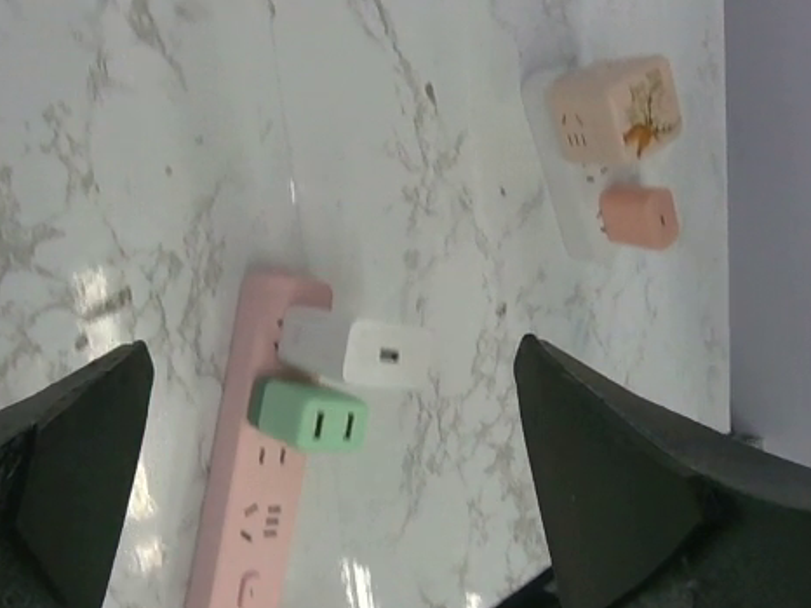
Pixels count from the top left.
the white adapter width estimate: 3.0 centimetres.
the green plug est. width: 3.0 centimetres.
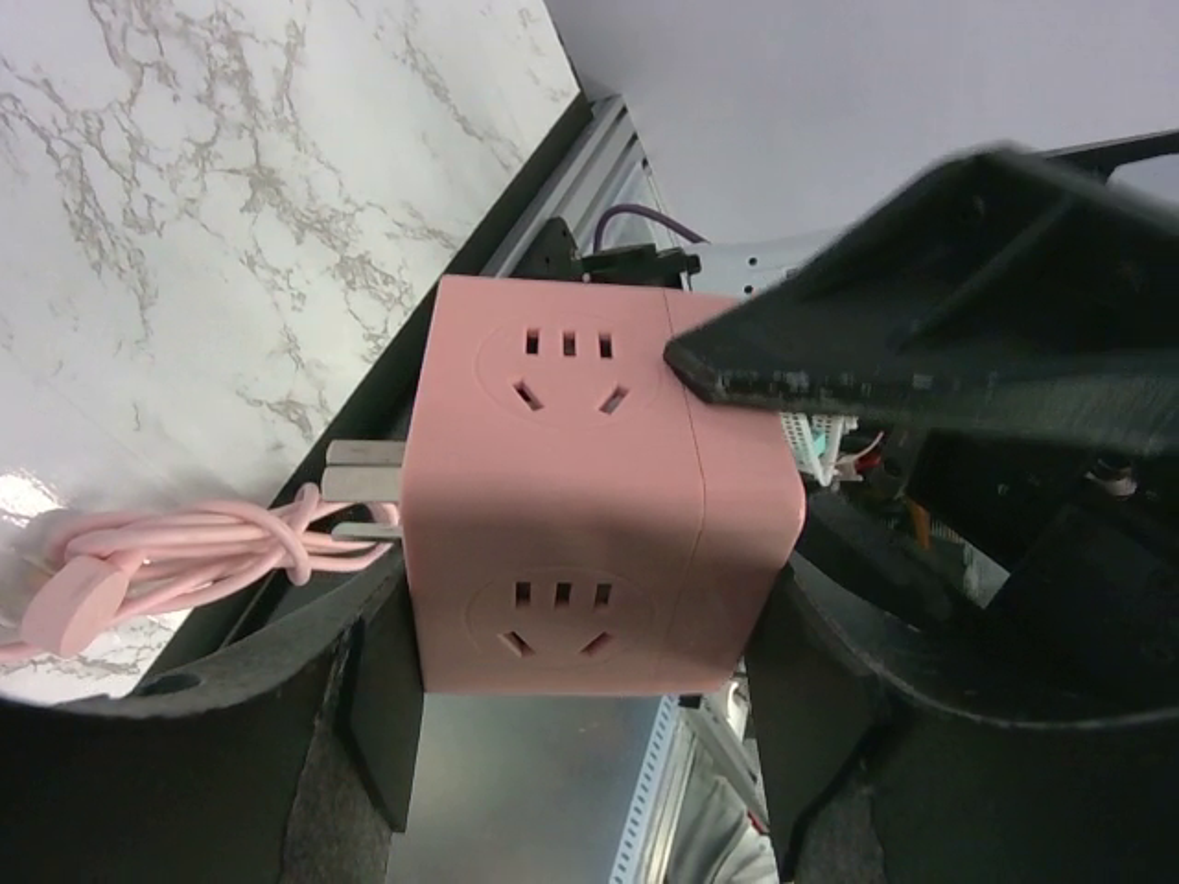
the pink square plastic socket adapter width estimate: 5.8 centimetres.
